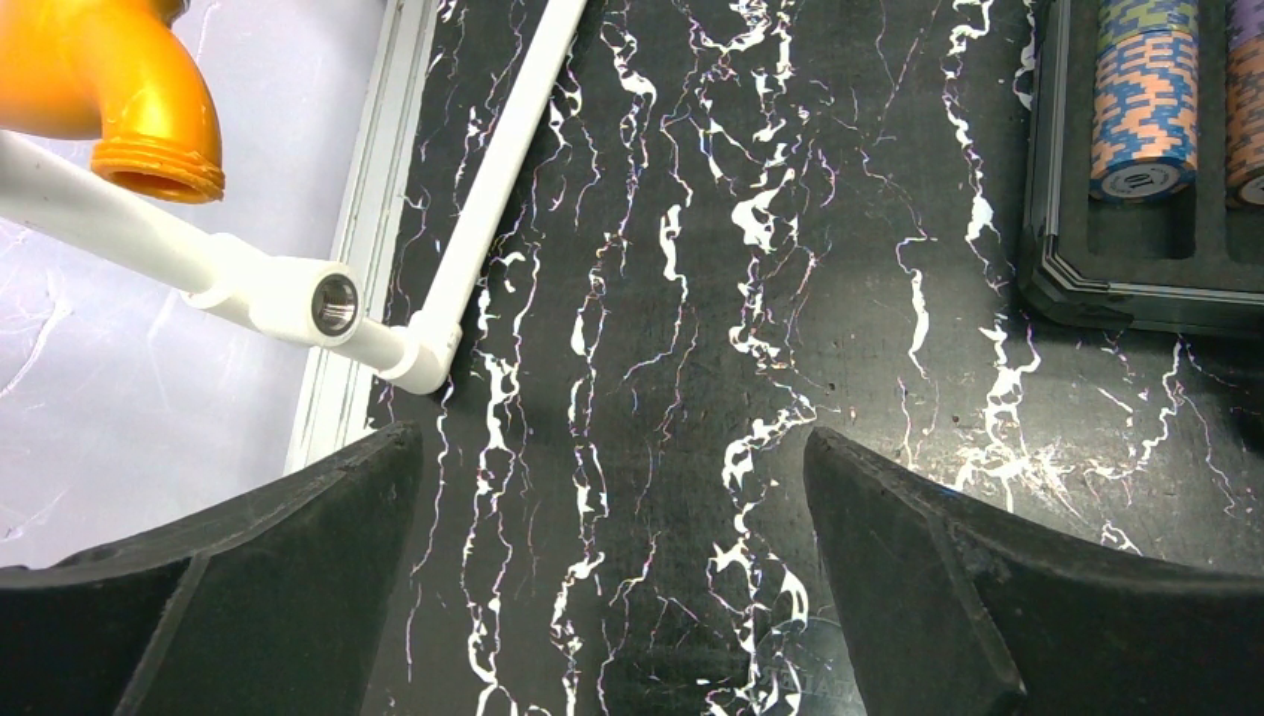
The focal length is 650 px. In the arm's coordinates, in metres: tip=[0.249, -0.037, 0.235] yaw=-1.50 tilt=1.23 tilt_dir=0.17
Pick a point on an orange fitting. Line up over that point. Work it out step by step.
Orange fitting: pixel (134, 105)
Spot straight below the gripper: (720, 526)
Error right in the picture: about -0.066 m
Error up in the picture: about 0.048 m
Picture right, in the arm's axes = (cos(yaw), sin(yaw)) = (cos(-1.50), sin(-1.50)) = (0.071, -0.997)
Picture up, in the arm's axes = (-sin(yaw), cos(yaw)) = (0.997, 0.071)
Move = error right * picture right + error up * picture up = -0.066 * (0.071, -0.997) + 0.048 * (0.997, 0.071) = (0.043, 0.069) m
New position = tip + move = (0.249, -0.037) + (0.043, 0.069) = (0.292, 0.032) m
Length of the move = sqrt(0.043^2 + 0.069^2) = 0.081 m
Lined up to begin with (within 0.02 m)? 0.081 >= 0.02, so no
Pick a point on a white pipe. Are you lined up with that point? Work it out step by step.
White pipe: pixel (491, 194)
Spot straight below the gripper: (720, 526)
Error right in the picture: about -0.140 m
Error up in the picture: about 0.217 m
Picture right, in the arm's axes = (cos(yaw), sin(yaw)) = (cos(-1.50), sin(-1.50)) = (0.071, -0.997)
Picture up, in the arm's axes = (-sin(yaw), cos(yaw)) = (0.997, 0.071)
Move = error right * picture right + error up * picture up = -0.140 * (0.071, -0.997) + 0.217 * (0.997, 0.071) = (0.206, 0.155) m
New position = tip + move = (0.249, -0.037) + (0.206, 0.155) = (0.455, 0.118) m
Length of the move = sqrt(0.206^2 + 0.155^2) = 0.258 m
Lined up (within 0.02 m)? 0.258 >= 0.02, so no
